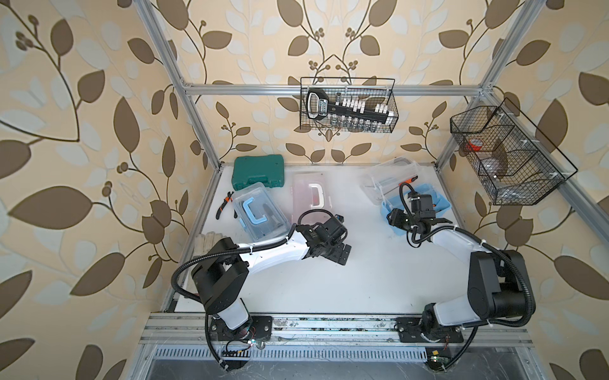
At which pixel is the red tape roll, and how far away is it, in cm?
(474, 144), 81.9 cm
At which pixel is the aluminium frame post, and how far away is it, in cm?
(172, 63), 85.2 cm
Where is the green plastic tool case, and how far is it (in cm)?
(267, 169), 117.7 cm
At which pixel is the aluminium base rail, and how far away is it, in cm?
(179, 338), 73.3 cm
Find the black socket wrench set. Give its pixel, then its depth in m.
(345, 113), 0.861 m
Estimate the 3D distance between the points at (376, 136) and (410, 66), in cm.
32.5
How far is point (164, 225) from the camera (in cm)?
85.7
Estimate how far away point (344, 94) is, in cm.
93.1
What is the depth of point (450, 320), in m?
0.597
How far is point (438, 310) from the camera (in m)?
0.644
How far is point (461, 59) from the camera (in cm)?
85.7
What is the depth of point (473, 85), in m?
0.930
